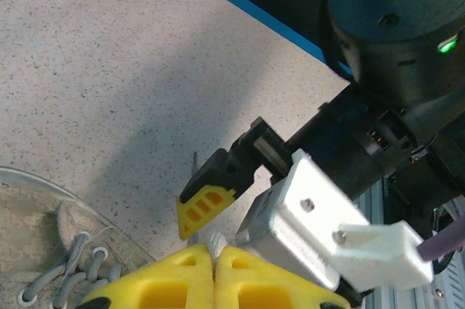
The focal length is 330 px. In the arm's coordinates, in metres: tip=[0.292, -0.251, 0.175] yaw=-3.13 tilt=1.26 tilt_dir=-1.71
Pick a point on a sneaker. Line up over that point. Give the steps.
Sneaker: pixel (23, 248)
Where the gripper would land: below the picture
Error right in the picture ≈ -0.063 m
Error up in the picture ≈ 0.043 m
Picture right, in the arm's axes = (cos(yaw), sin(yaw)) = (cos(-3.13), sin(-3.13)) = (-1.000, -0.012)
Picture up, in the arm's axes = (-sin(yaw), cos(yaw)) = (0.012, -1.000)
Move = error right · picture right + error up · picture up = -0.063 · (-1.000, -0.012) + 0.043 · (0.012, -1.000) = (0.064, -0.042) m
Goal = tip + move = (0.292, -0.251) + (0.064, -0.042) = (0.356, -0.293) m
Length of the move = √(0.064² + (-0.042)²) = 0.077 m
Lined up to begin with (within 0.02 m)? 0.077 ≥ 0.02, so no
